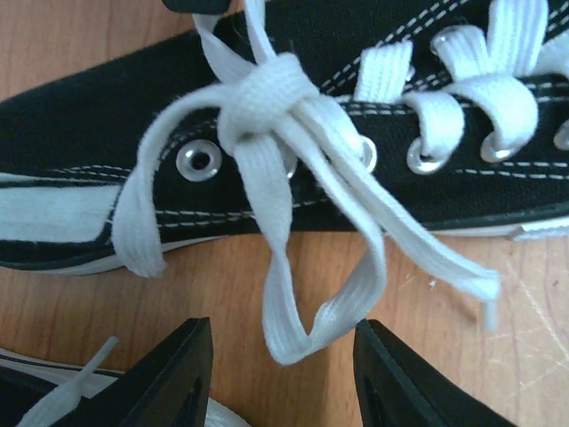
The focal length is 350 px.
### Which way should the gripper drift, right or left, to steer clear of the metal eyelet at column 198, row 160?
Right.

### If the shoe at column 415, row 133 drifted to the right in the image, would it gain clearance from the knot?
Yes.

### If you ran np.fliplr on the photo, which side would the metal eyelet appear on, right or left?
Right.

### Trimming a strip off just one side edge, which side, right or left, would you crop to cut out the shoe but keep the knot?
Right.

